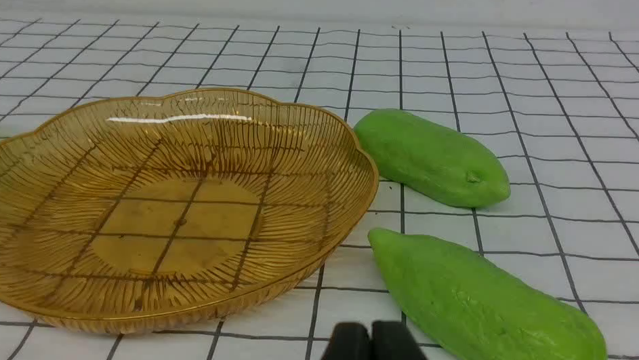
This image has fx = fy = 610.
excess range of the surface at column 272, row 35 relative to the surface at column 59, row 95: 15 centimeters
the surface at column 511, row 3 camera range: 75 centimeters
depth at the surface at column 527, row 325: 27 centimeters
